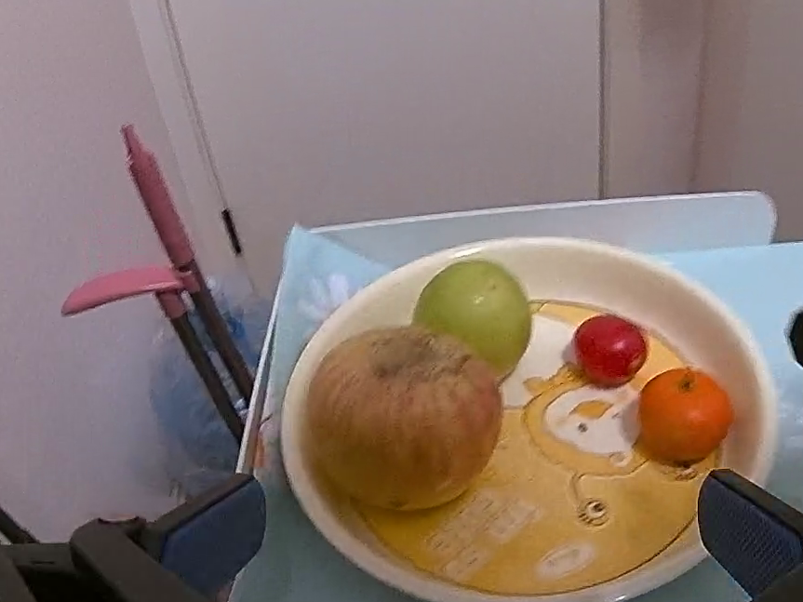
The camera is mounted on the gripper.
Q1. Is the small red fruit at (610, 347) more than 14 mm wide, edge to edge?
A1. Yes.

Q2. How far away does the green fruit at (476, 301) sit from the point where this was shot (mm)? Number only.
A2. 288

